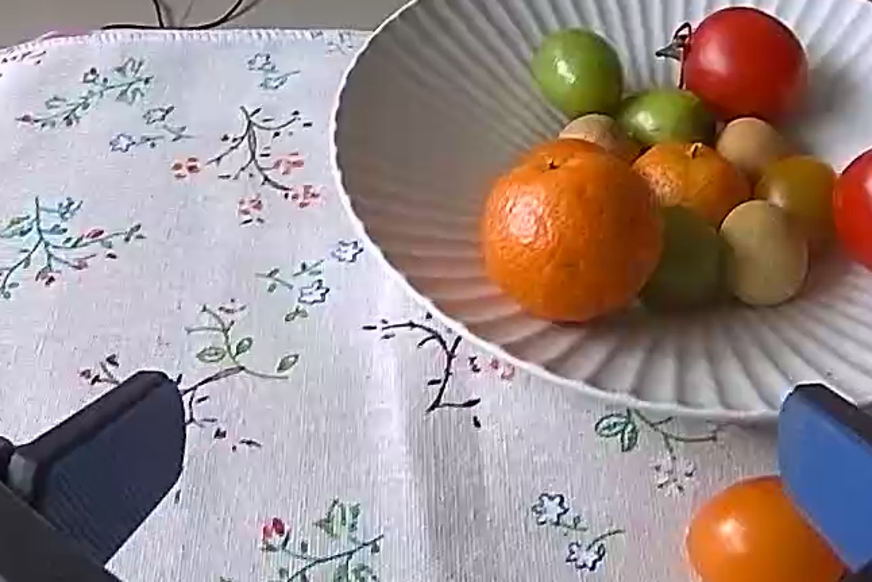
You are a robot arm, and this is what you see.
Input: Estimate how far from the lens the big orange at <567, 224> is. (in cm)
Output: 22.4
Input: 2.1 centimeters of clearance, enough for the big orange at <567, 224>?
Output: No
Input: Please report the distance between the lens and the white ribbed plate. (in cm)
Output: 30.6
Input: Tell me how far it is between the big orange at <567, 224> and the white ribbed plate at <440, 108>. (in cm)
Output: 9.3
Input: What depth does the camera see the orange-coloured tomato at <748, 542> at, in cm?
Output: 20.0
